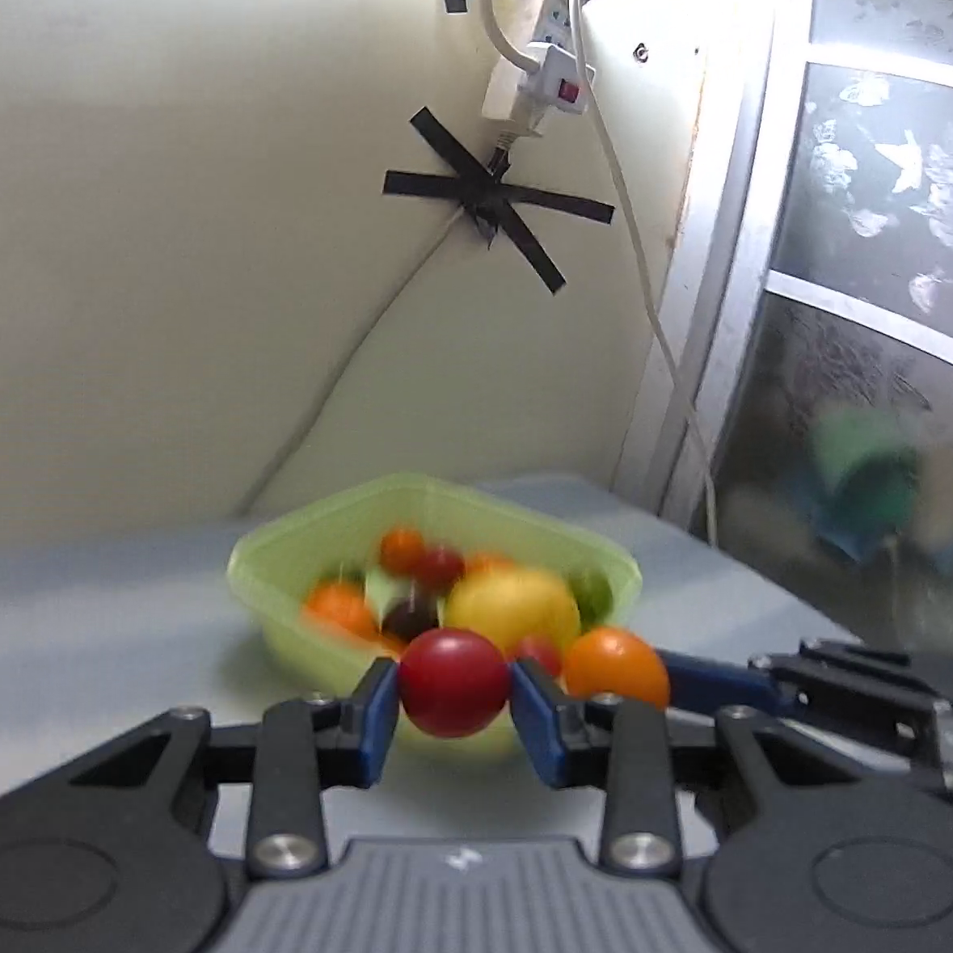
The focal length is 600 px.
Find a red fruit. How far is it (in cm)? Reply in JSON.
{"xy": [453, 682], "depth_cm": 14.3}
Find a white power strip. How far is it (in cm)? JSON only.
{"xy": [538, 74], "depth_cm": 30.9}
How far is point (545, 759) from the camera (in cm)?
11.3
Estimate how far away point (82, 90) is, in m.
0.222
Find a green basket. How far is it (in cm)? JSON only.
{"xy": [280, 547], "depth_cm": 29.8}
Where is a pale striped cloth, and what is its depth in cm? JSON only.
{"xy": [5, 624], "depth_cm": 26.0}
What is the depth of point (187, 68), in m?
0.251
